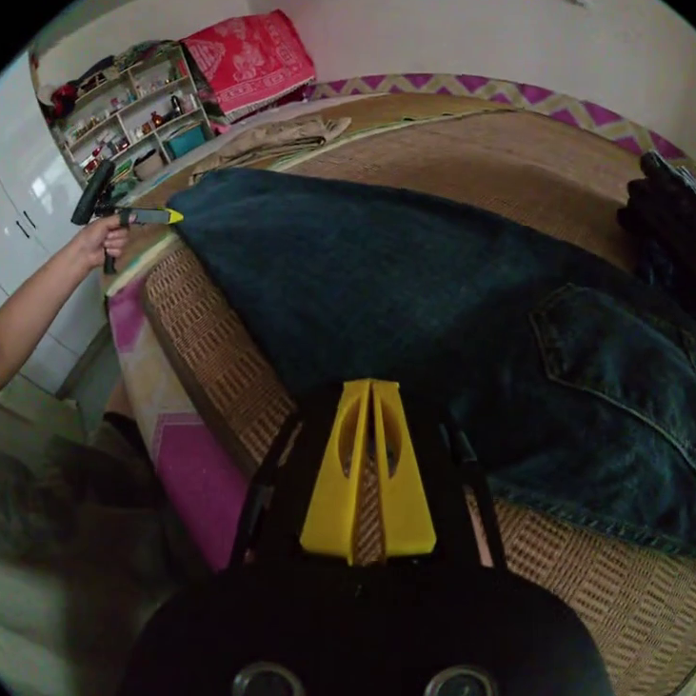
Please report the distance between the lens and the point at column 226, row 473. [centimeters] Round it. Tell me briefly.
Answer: Looks like 22 cm.
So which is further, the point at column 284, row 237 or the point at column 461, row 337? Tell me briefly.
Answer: The point at column 284, row 237 is further.
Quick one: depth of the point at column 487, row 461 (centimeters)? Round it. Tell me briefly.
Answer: Approximately 14 cm.
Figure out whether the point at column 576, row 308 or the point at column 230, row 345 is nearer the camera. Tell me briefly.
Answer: The point at column 576, row 308.
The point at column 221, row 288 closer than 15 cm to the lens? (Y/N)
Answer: N.
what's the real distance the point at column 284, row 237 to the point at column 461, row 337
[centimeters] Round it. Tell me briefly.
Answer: roughly 29 cm
